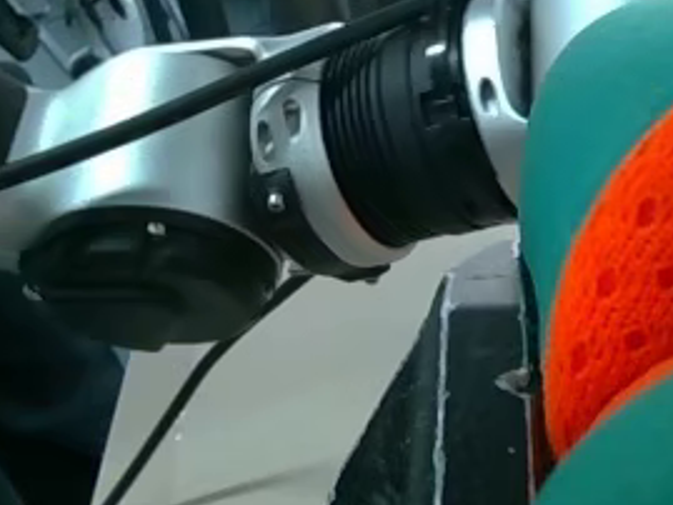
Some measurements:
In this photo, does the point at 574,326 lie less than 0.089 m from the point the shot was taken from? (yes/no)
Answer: yes
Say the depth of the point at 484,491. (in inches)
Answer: approximately 2.5 in
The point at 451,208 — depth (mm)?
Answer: approximately 259 mm
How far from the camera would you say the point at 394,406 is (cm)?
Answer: approximately 7.1 cm
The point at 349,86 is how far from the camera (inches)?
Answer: approximately 10.1 in
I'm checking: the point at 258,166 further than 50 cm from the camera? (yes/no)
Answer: no
